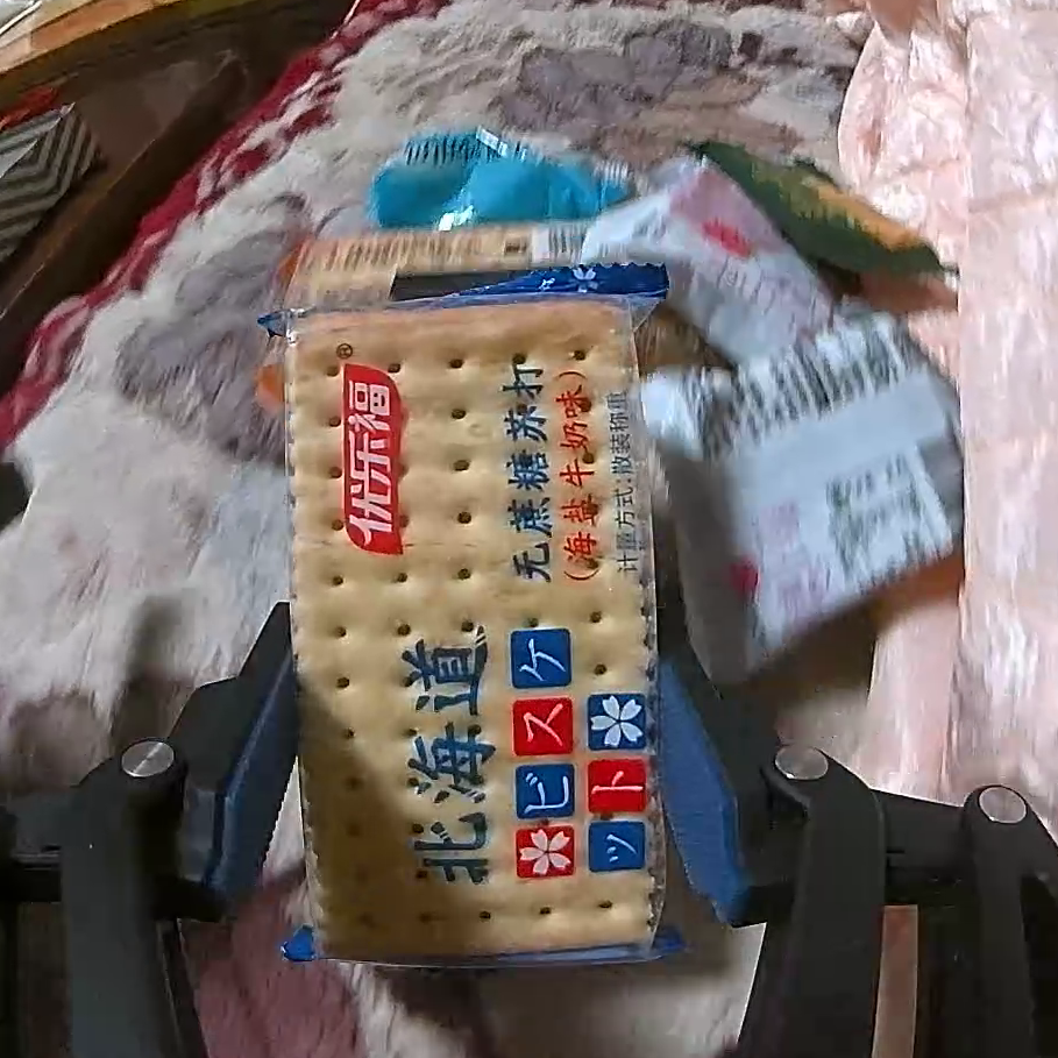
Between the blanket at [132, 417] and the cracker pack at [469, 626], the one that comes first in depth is the cracker pack.
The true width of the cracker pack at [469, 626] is 0.05 m.
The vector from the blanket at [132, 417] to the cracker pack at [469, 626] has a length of 0.16 m.
